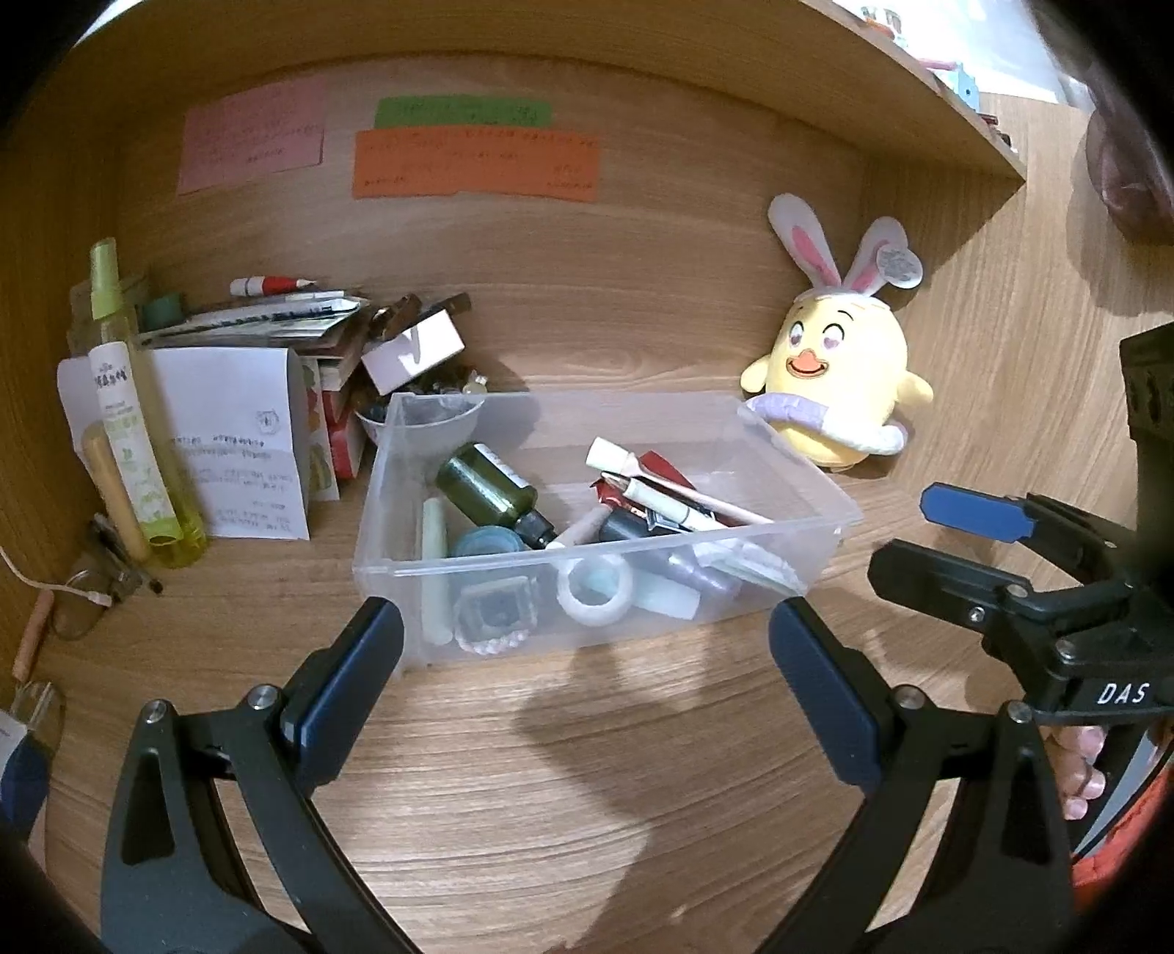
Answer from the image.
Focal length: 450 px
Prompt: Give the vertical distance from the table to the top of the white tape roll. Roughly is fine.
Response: Its top is 69 millimetres up.

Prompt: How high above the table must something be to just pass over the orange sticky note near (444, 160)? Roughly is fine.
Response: Its top is 266 millimetres up.

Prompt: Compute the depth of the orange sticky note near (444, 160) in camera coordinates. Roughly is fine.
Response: Close to 287 millimetres.

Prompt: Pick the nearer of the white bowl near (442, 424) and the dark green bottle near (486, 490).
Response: The dark green bottle is nearer the lens.

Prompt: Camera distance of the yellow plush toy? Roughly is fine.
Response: Close to 349 millimetres.

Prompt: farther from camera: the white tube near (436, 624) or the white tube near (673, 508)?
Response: The white tube near (673, 508) sits farther back.

